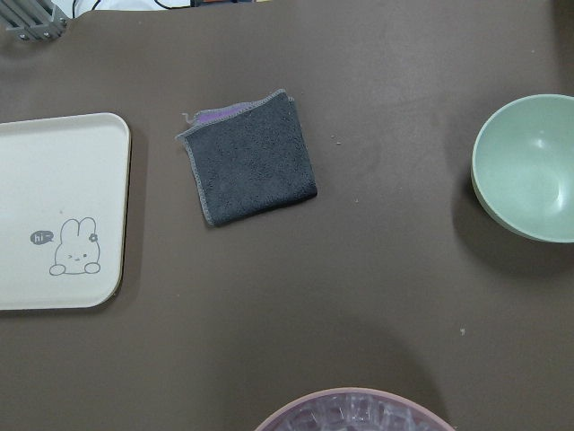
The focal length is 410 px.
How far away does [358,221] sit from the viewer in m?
0.420

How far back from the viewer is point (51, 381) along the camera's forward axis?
42.4cm

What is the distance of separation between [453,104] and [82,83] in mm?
435

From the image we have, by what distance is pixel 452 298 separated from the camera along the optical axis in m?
0.388

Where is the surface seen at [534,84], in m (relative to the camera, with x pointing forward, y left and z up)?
(0.428, -0.254, 0.134)

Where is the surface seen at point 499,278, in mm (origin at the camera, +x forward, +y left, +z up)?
(386, -197, -60)

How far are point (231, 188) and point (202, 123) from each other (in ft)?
0.279

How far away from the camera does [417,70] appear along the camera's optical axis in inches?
17.77

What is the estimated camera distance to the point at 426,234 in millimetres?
406

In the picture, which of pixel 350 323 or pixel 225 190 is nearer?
pixel 350 323

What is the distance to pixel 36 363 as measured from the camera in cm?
43.2

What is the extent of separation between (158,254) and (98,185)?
0.368 feet

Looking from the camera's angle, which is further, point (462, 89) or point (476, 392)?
point (462, 89)

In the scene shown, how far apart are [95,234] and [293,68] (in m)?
0.289

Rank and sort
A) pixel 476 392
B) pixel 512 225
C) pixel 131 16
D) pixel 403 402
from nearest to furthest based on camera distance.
1. pixel 403 402
2. pixel 512 225
3. pixel 476 392
4. pixel 131 16

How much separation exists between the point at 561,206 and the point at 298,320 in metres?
0.269

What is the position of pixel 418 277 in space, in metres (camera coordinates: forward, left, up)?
(0.398, -0.125, -0.060)

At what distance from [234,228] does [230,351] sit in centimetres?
12.3

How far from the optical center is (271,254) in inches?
16.69

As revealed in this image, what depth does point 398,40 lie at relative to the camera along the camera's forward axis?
1.521 ft

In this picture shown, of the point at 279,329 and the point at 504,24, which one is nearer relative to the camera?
the point at 279,329

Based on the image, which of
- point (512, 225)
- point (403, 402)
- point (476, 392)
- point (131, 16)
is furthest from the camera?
point (131, 16)

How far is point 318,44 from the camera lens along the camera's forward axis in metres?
0.477
